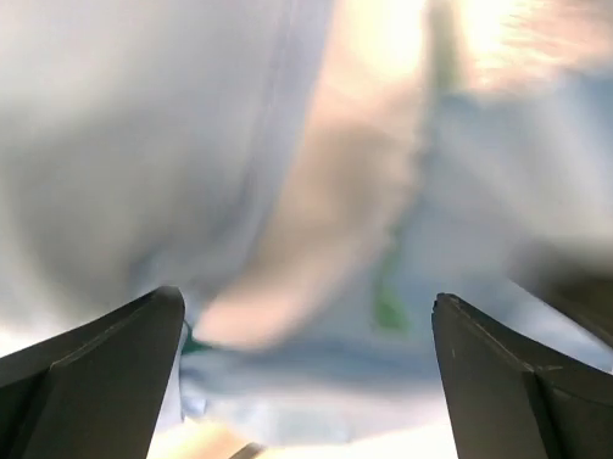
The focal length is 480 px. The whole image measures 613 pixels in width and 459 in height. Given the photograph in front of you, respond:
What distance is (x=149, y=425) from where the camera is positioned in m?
0.122

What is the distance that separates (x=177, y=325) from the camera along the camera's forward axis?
0.477 ft

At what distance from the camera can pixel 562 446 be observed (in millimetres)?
67

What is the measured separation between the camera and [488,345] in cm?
9.8

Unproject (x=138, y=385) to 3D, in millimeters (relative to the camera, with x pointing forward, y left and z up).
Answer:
(116, 41, -38)

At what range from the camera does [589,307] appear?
0.374 ft

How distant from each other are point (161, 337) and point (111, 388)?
3.1 cm

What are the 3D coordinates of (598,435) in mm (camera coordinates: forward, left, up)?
(57, -37, -26)

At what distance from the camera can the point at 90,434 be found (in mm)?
93

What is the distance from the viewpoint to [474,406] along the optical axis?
0.348 feet

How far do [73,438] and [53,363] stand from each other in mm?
14

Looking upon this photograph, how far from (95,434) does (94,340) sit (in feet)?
0.061

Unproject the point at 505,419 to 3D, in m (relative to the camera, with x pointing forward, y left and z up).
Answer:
(0.088, -0.038, -0.036)

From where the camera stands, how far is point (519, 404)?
82 mm

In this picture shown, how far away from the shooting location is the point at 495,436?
93 mm

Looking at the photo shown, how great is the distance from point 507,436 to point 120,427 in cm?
8.2
